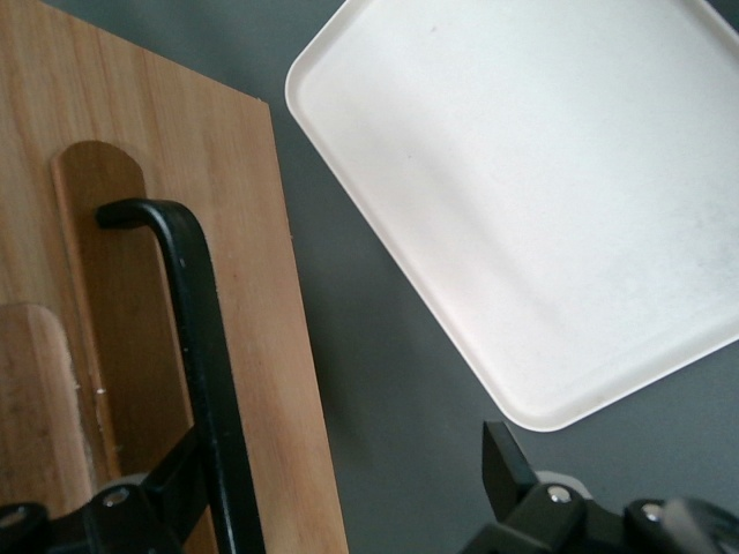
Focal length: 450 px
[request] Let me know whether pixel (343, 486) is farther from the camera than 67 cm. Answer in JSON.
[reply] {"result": false}
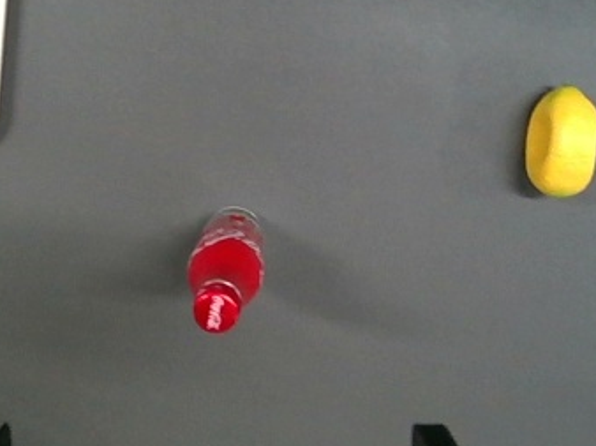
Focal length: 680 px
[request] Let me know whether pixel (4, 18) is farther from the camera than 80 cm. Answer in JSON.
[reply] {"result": false}
